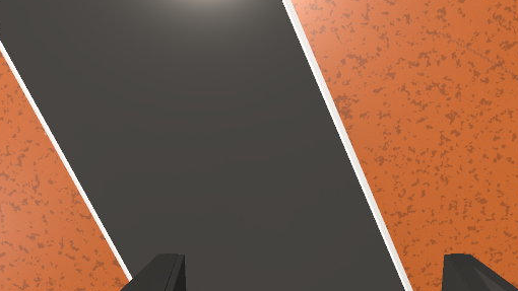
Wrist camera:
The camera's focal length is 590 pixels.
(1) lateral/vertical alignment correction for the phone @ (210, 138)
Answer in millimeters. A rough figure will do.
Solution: left: 27 millimetres, up: 33 millimetres
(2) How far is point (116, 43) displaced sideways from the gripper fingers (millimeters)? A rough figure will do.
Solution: left: 50 millimetres
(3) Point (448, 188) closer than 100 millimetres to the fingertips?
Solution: yes
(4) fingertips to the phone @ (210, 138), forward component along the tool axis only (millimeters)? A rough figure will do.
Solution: 13 millimetres
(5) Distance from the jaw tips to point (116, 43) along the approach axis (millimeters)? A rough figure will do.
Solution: 12 millimetres
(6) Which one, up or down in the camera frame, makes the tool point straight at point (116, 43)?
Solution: up
